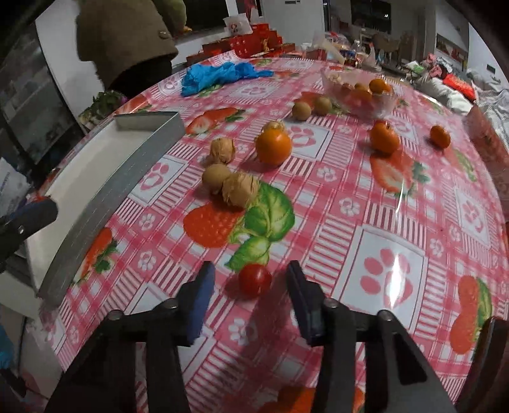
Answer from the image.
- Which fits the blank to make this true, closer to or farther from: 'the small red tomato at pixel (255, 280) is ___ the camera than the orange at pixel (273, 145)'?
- closer to
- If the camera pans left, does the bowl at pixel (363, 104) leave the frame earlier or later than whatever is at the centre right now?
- earlier
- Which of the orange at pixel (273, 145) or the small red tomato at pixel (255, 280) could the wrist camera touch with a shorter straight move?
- the small red tomato
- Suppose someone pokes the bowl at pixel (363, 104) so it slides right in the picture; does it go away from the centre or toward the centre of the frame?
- away from the centre
